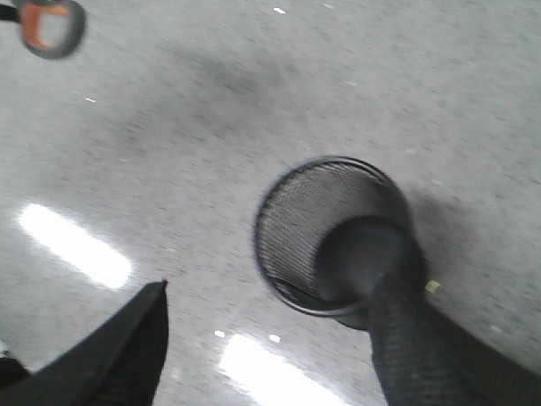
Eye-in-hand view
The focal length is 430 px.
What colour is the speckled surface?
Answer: Grey with darker specks
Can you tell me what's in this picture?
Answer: A black mesh cup sits on a speckled grey surface with bright light reflections, with dark gripper fingers at the bottom and part of an orange and dark looped object in the top left corner.
I want to know how far the point at 228,219 is from the camera. Answer in millimeters.
Answer: 379
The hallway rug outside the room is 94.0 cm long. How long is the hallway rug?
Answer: The hallway rug is 94.0 cm long.
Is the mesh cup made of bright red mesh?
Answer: No, the mesh cup is black.
Guess how far the bucket at 335,237 is from the lens. Answer in millimeters.
Answer: 326
how much deeper in the frame is the point at 260,49 than the point at 227,224
Answer in millimeters.
Answer: 62
Taking depth into account, what's the distance between the bucket at 335,237 and the point at 227,224 (millimeters)?
Answer: 100
